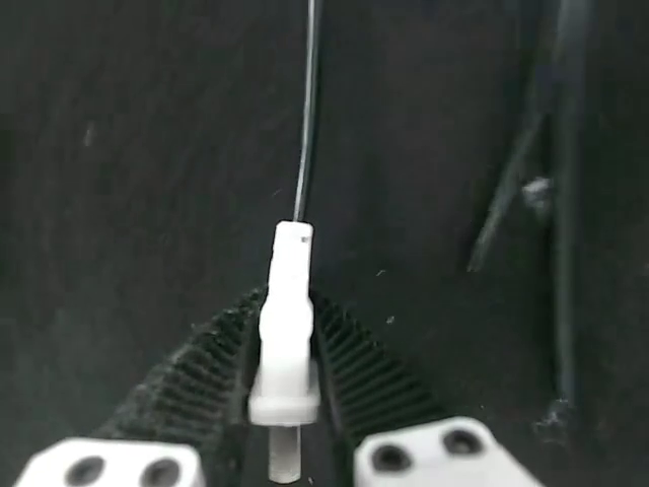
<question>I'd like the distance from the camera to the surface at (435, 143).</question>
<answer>Around 13 cm.</answer>
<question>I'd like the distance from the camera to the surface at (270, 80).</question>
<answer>Around 12 cm.</answer>
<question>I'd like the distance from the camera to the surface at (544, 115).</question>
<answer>Around 13 cm.</answer>
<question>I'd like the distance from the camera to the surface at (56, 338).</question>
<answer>Around 13 cm.</answer>
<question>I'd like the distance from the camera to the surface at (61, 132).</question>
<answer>Around 12 cm.</answer>
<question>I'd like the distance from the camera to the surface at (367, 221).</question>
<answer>Around 13 cm.</answer>
